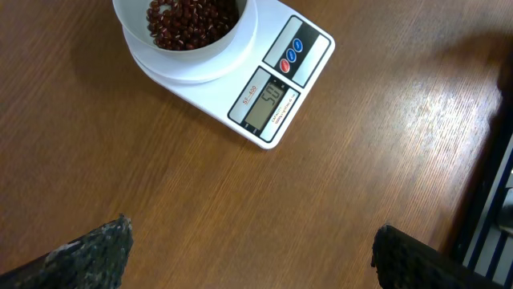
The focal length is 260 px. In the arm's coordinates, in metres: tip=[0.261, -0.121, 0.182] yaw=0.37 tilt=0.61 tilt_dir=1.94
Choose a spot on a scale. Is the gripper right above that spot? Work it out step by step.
Scale: at (248, 85)
Where the gripper would land: (256, 202)
Gap right in the image: about -0.009 m
Gap up in the image: about 0.126 m
Image right, in the arm's axes = (cos(yaw), sin(yaw)) = (cos(0.37), sin(0.37)) = (0.932, 0.362)
Image up, in the arm's axes = (-sin(yaw), cos(yaw)) = (-0.362, 0.932)
Move = gap right * image right + gap up * image up = -0.009 * (0.932, 0.362) + 0.126 * (-0.362, 0.932) = (-0.054, 0.114) m
Target = tip + move = (0.261, -0.121) + (-0.054, 0.114) = (0.207, -0.007) m
Length of the move = sqrt((-0.054)^2 + 0.114^2) = 0.126 m
Lined up (within 0.02 m)? 0.126 >= 0.02, so no
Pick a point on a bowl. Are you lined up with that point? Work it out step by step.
Bowl: at (132, 14)
Where the gripper would land: (256, 202)
Gap right in the image: about -0.118 m
Gap up in the image: about 0.177 m
Image right, in the arm's axes = (cos(yaw), sin(yaw)) = (cos(0.37), sin(0.37)) = (0.932, 0.362)
Image up, in the arm's axes = (-sin(yaw), cos(yaw)) = (-0.362, 0.932)
Move = gap right * image right + gap up * image up = -0.118 * (0.932, 0.362) + 0.177 * (-0.362, 0.932) = (-0.174, 0.122) m
Target = tip + move = (0.261, -0.121) + (-0.174, 0.122) = (0.087, 0.001) m
Length of the move = sqrt((-0.174)^2 + 0.122^2) = 0.213 m
Lined up (within 0.02 m)? 0.213 >= 0.02, so no
